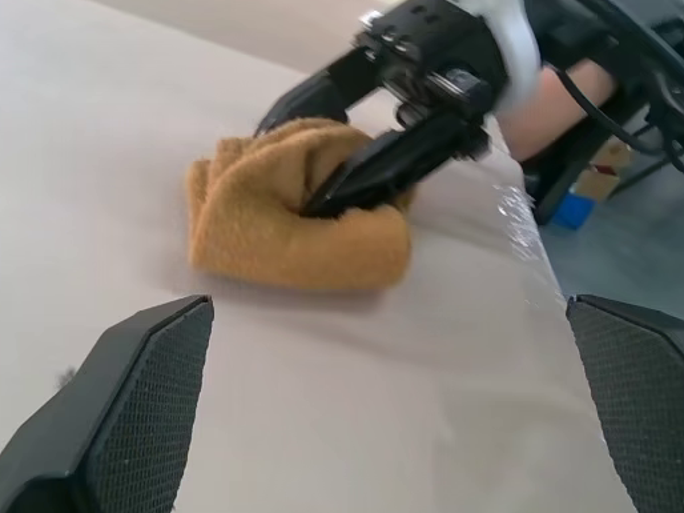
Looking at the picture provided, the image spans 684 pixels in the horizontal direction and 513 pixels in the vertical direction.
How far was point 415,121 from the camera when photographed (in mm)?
215

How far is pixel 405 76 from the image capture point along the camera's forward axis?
8.35 inches

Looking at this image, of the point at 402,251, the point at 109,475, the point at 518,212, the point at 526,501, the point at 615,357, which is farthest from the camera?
the point at 518,212

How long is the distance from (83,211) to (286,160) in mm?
75

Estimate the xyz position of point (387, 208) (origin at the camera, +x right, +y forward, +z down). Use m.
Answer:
(0.018, 0.204, -0.018)

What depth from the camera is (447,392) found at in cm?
17.5

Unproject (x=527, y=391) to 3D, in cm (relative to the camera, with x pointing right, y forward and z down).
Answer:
(6.6, 18.6, 4.8)

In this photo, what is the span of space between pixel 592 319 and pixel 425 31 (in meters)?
0.146

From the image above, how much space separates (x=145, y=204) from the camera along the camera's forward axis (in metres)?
0.199

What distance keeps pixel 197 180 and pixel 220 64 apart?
0.136m

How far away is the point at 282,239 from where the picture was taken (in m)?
0.182

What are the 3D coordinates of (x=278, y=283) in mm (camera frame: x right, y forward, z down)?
(-22, 184, 9)

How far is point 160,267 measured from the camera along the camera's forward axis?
178mm

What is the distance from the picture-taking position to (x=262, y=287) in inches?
7.33

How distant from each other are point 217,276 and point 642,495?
0.142m

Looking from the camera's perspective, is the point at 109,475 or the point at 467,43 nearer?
the point at 109,475

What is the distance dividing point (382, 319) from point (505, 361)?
49mm

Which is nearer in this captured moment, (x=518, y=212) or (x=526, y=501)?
(x=526, y=501)

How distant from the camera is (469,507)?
0.144 m

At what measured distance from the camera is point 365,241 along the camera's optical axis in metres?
0.188

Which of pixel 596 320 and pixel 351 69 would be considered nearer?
pixel 596 320

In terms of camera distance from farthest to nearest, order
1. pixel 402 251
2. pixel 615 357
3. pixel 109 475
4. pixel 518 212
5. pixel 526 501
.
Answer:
pixel 518 212 > pixel 402 251 > pixel 526 501 > pixel 615 357 > pixel 109 475

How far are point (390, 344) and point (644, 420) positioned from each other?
0.361 feet
